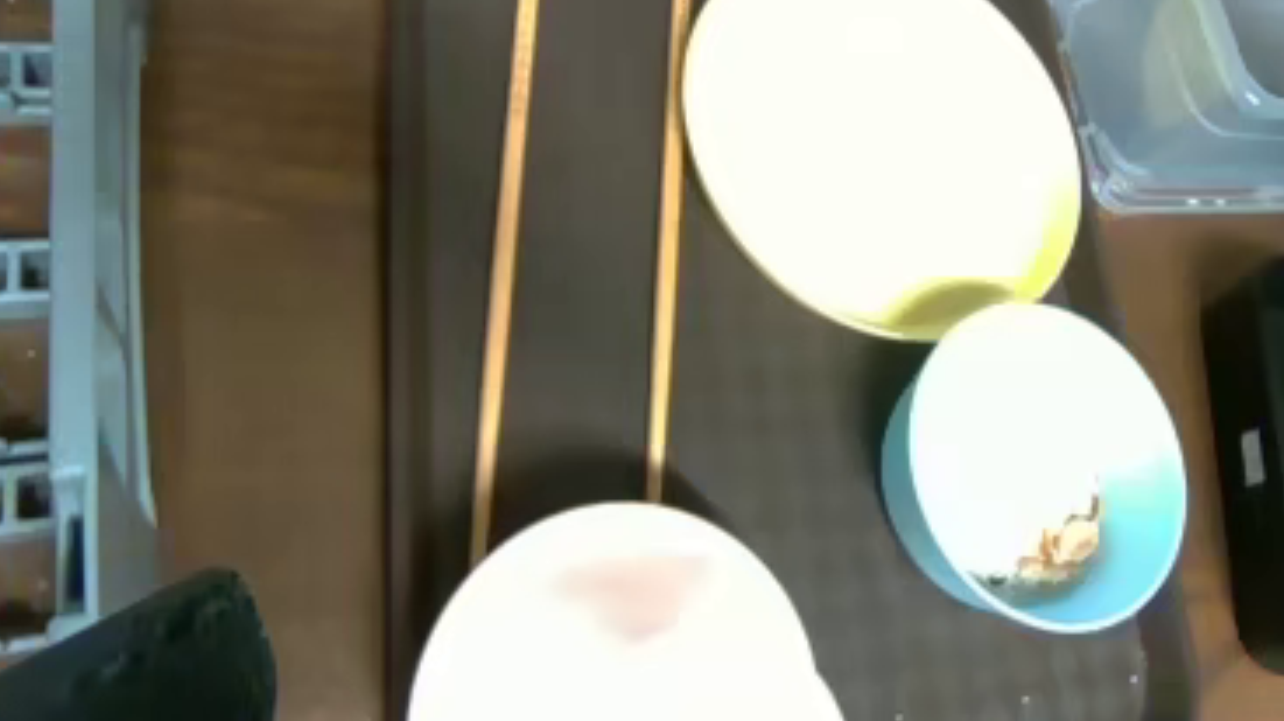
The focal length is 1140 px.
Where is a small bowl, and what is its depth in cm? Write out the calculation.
Location: (1026, 397)
Edge pixels: (913, 386), (1175, 561)
Size in pixels = sqrt((1175 - 913)^2 + (561 - 386)^2) = 315 px
Physical size ≈ 11.6 cm
Distance from the camera = focal length * physical size / size in pixels = 1140 * 11.6 / 315 = 42.0 cm
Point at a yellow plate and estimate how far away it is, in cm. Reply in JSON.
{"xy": [872, 110], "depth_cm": 49.4}
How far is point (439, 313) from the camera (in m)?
0.389
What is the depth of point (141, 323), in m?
0.348
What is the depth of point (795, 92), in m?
0.479
